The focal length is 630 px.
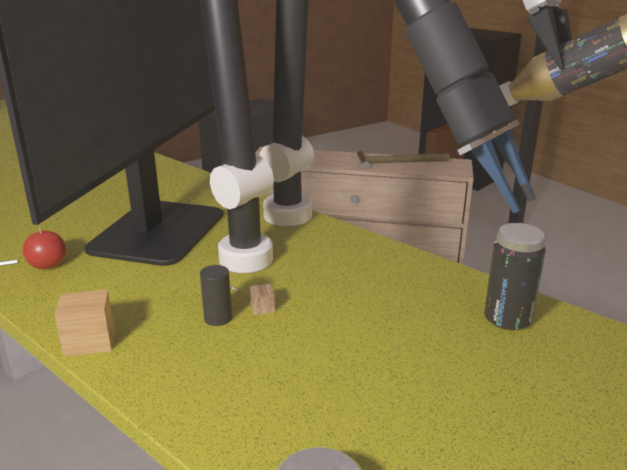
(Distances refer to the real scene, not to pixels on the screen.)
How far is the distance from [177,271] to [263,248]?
0.14m

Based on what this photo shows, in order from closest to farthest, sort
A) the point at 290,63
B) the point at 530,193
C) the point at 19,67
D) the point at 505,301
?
the point at 530,193 → the point at 19,67 → the point at 505,301 → the point at 290,63

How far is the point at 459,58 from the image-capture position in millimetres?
626

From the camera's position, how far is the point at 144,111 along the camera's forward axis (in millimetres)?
997

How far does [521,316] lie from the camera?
2.681 ft

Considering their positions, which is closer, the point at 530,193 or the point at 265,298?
the point at 530,193

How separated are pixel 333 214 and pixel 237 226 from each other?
1.18m

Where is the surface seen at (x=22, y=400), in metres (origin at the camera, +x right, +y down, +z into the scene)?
(-0.934, 0.532, 2.024)

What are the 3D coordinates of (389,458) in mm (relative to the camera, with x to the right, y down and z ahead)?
(77, 225, 634)

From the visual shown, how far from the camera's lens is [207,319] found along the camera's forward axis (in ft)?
2.76

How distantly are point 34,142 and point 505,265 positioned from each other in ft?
1.96

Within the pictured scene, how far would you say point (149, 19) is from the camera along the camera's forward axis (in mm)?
979

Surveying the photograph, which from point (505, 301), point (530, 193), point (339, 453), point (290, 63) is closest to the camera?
point (339, 453)

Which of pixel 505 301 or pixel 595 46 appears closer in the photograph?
pixel 595 46

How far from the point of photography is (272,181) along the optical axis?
947mm

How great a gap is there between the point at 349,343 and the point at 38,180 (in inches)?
17.14

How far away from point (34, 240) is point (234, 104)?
37.1cm

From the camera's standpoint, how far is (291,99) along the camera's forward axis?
102.8cm

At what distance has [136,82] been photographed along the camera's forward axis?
3.165 ft

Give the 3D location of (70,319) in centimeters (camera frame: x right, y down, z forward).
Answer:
(-29.4, 10.2, 76.2)

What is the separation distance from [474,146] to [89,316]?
490 millimetres

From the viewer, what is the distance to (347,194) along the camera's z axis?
2.08 metres

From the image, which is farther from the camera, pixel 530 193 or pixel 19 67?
pixel 19 67
